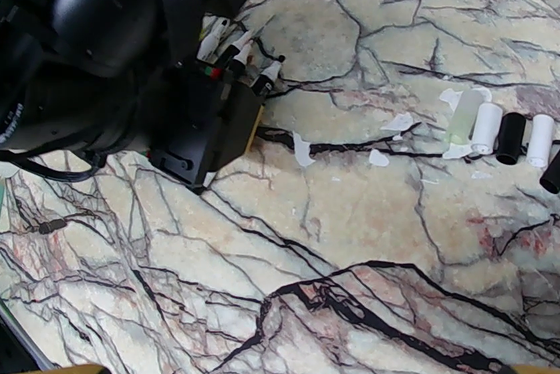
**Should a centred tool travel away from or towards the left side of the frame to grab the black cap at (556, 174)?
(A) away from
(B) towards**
A

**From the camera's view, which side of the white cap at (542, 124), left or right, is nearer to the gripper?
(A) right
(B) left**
B

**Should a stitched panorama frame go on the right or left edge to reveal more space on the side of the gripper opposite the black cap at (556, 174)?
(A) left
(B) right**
A

